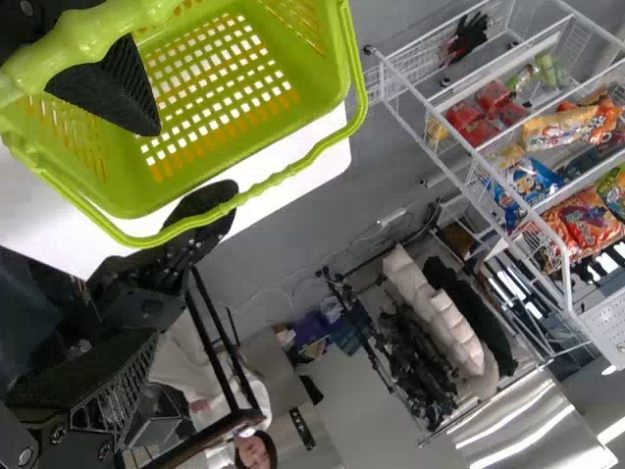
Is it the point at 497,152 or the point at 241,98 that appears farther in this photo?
the point at 497,152

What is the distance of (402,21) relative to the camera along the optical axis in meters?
1.583

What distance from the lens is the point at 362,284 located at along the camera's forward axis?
3.791 m

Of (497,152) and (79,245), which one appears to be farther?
(497,152)

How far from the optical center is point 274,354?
12.258 feet

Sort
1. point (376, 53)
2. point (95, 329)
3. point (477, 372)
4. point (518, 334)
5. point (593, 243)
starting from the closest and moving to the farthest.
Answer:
point (95, 329), point (593, 243), point (376, 53), point (477, 372), point (518, 334)

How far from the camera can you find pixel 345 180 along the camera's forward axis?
247.8 cm

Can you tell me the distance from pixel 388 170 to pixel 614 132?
1.307 meters

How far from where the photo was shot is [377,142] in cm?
232.2

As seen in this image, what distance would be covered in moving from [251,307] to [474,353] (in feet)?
5.895

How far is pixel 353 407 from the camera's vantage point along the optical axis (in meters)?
4.279

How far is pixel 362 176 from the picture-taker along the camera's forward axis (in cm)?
253.3

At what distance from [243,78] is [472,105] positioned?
4.577ft

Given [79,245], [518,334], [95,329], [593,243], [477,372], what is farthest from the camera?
[518,334]

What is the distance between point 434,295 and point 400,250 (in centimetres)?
50.3

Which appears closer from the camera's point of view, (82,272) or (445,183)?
(82,272)

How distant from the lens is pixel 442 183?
3.194 m

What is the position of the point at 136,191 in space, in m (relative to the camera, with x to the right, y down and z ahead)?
(-0.171, -0.042, 0.373)

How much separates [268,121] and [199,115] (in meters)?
0.072

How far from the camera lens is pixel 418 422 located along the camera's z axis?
9.847ft

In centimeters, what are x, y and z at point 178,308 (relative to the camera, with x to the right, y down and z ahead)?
(-14.4, 7.9, 41.3)

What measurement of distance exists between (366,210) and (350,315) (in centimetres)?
101.2

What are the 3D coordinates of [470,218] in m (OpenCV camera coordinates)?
(1.524, -0.157, 3.709)
